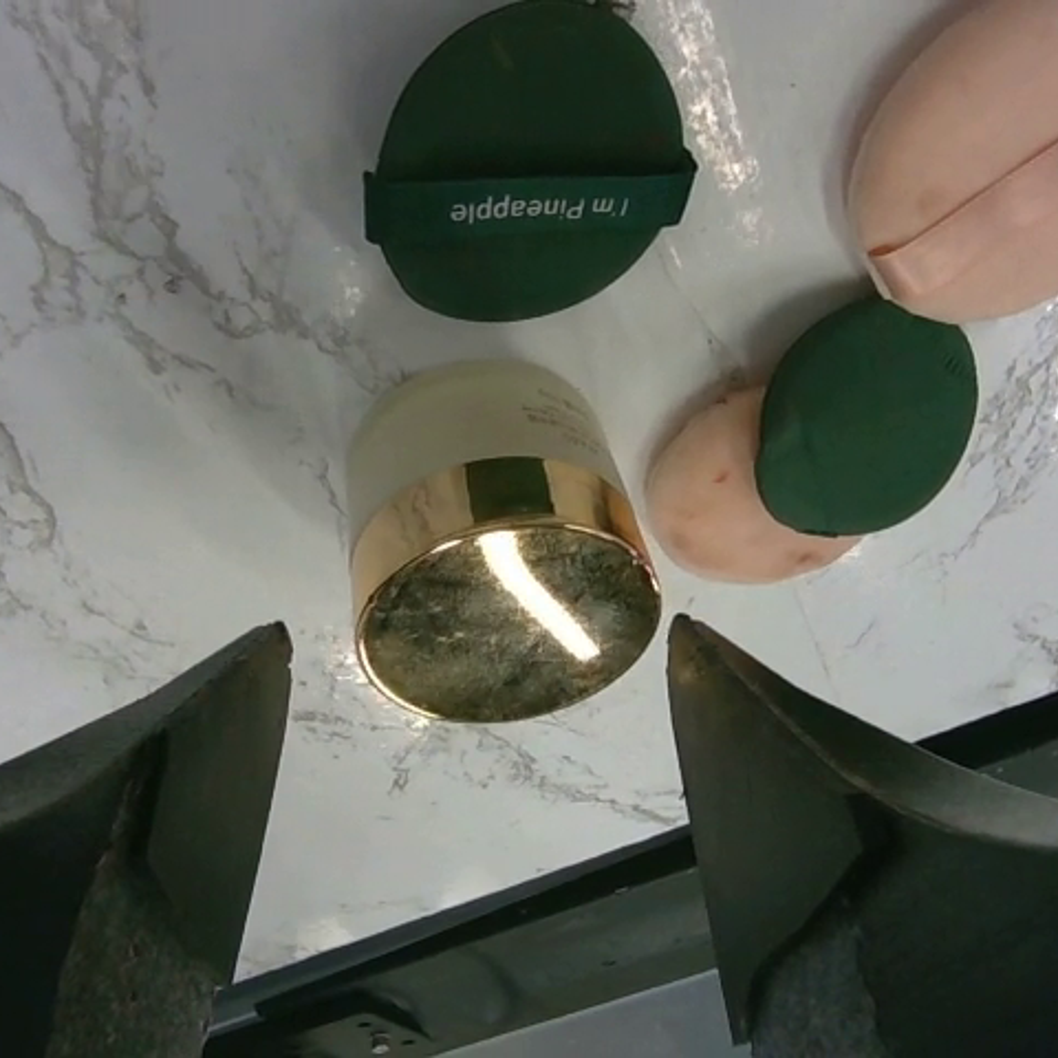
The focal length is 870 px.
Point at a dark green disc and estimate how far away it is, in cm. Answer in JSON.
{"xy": [873, 395], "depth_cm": 16.8}
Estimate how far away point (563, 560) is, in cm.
14.4
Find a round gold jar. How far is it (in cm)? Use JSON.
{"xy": [505, 589], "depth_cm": 14.7}
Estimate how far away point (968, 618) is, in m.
0.255
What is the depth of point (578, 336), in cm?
16.8
